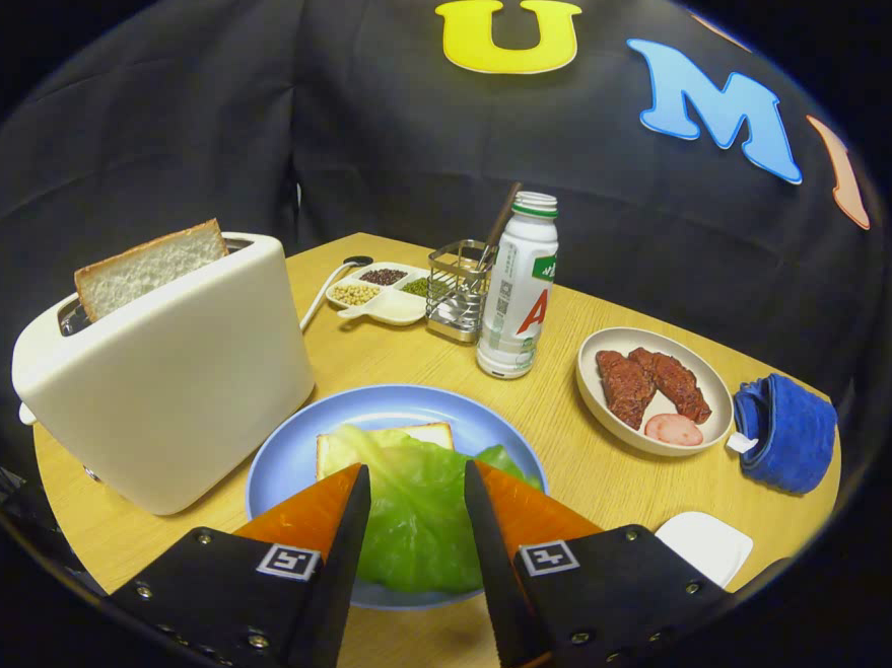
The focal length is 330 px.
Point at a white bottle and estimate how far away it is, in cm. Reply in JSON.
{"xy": [518, 290], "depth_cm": 28.2}
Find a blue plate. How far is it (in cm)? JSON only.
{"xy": [294, 461], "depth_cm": 22.9}
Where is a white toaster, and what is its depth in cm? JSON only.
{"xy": [188, 396], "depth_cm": 17.1}
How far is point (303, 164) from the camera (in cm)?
77.0
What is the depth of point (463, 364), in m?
0.37
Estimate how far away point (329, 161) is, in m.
0.72
